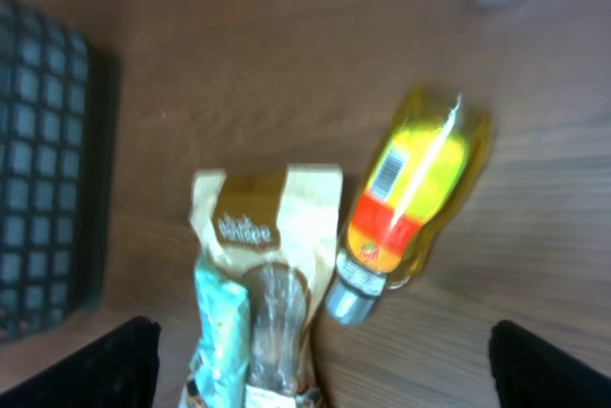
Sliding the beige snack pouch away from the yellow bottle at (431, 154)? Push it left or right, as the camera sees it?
left

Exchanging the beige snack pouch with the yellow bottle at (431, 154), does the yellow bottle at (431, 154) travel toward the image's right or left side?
left

